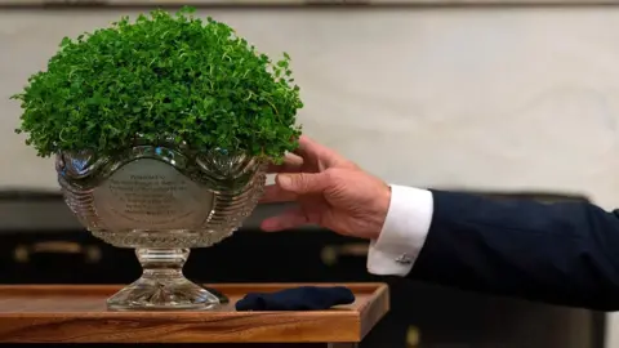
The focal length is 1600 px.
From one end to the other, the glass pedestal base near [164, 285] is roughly 0.13 m.
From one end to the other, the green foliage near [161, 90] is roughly 0.29 m.
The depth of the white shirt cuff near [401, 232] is 1.90 m.
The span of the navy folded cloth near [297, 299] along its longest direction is 0.12 m.
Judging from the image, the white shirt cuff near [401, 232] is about 0.11 m long.
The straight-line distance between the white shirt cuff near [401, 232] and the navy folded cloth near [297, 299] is 0.31 m.
